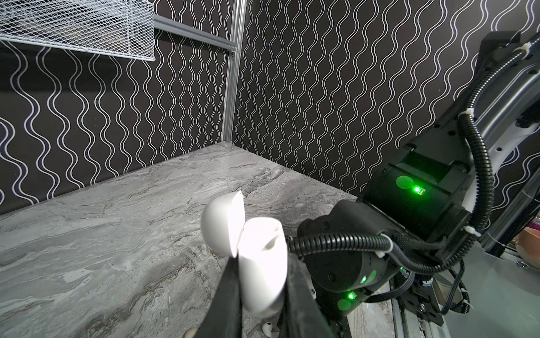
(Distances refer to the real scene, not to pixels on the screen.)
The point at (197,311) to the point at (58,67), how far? 539 mm
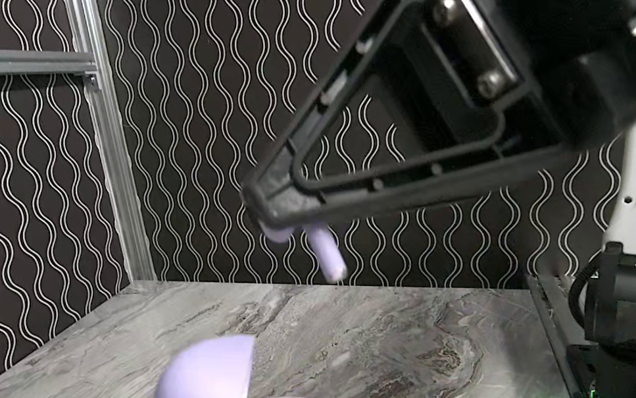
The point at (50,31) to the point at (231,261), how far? 488 mm
